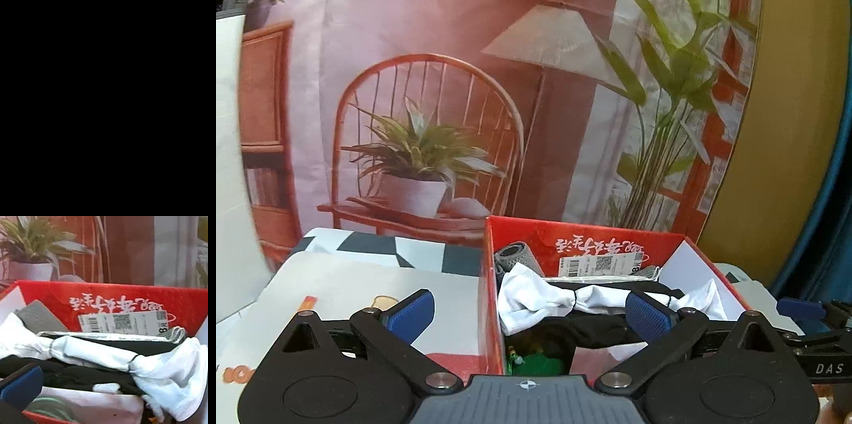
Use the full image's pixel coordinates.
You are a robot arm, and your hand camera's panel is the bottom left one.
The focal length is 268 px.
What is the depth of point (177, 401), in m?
0.23
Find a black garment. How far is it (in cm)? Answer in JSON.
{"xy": [71, 373], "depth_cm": 26.3}
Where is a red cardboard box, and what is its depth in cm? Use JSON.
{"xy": [121, 292], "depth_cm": 37.1}
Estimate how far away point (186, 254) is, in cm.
58.4
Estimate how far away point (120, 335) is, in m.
0.39
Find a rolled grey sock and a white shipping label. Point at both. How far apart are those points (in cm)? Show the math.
Rolled grey sock: pixel (39, 315), depth ≈ 37.7 cm
White shipping label: pixel (123, 324), depth ≈ 39.2 cm
Gap across the image ≈ 12.5 cm
Depth gap = 39.2 − 37.7 = 1.5 cm
Distance = √(gap across the image² + depth gap²) = √(12.5² + 1.5²) = 12.6 cm
